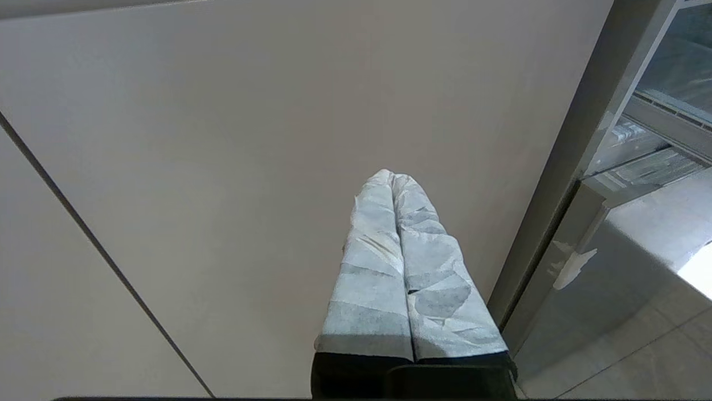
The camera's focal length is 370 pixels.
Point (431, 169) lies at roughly 404 mm from the camera.
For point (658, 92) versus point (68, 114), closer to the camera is point (68, 114).
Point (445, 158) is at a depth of 403 mm.
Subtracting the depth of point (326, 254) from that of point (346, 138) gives -88 mm.
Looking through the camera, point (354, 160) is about 347 mm away.
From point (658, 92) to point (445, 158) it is 309 mm.
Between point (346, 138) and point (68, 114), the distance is 194 mm.
